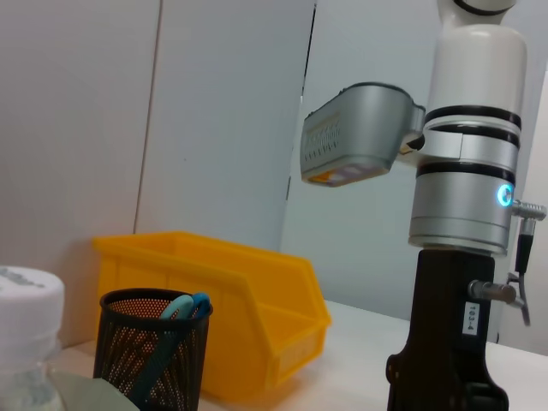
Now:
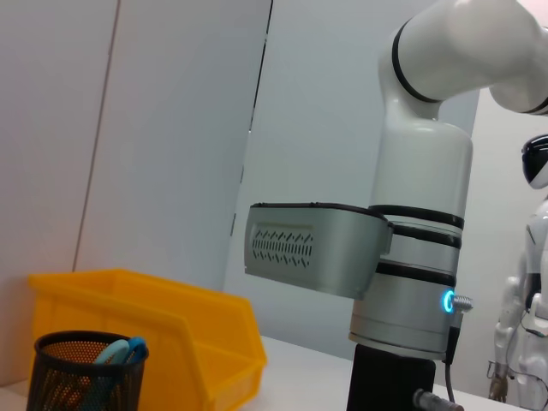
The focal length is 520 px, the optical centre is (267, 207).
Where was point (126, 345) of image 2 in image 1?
[190, 300]
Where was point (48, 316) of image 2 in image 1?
[112, 276]
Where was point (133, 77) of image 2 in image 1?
[184, 34]
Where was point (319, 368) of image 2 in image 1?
[383, 330]
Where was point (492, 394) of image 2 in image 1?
out of view
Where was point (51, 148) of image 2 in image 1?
[107, 109]
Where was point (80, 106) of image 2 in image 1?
[132, 65]
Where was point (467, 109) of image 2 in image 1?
[539, 53]
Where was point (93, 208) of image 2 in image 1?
[151, 170]
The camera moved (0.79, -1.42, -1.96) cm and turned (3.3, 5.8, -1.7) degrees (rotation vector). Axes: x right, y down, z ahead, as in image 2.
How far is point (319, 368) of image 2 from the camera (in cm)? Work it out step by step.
In image 1: (383, 330)
Lens distortion: small
Corrected for the turn = (383, 330) rotated by (-3.3, -5.8, 1.7) degrees = (326, 362)
Disparity in x = 326 - 319 = 7 px, too small to triangulate
Estimated depth ≈ 79.0 cm
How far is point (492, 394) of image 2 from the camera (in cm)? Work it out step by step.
In image 1: out of view, so can't triangulate
Estimated depth ≈ 223.0 cm
